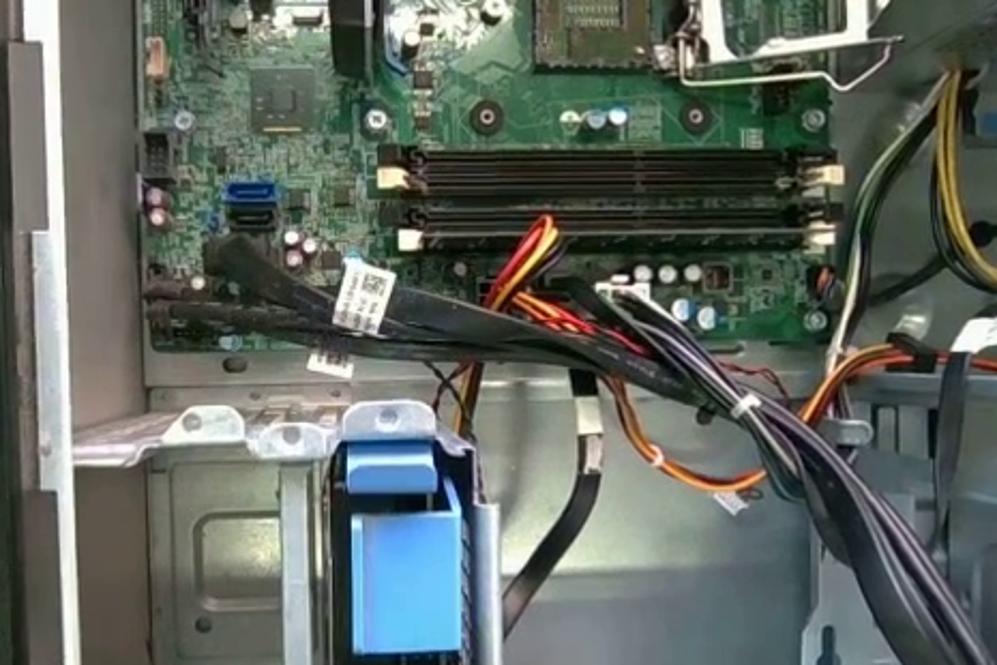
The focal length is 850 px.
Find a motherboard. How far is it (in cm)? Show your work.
Pixel: (408, 58)
Endpoints: (140, 99), (828, 99)
Span in pixels = 828 - 140 = 688 px
Real span ≈ 24.3 cm
Depth = focal length * real span / span in pixels = 850 * 24.3 / 688 = 30.0 cm
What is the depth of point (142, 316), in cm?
29.6
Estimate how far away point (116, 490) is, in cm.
26.7
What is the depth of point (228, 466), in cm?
30.9
